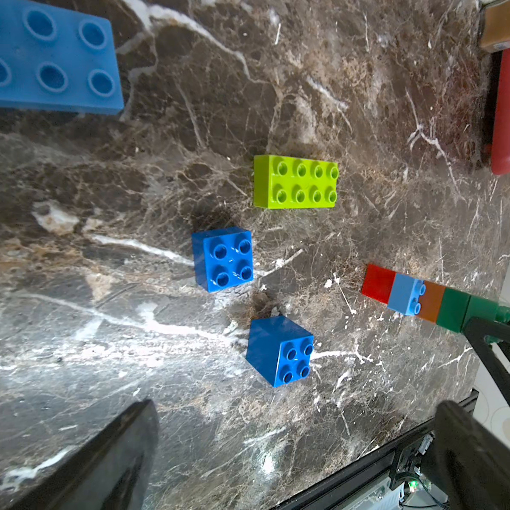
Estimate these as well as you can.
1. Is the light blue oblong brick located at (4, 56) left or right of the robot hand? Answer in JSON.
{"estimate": "left"}
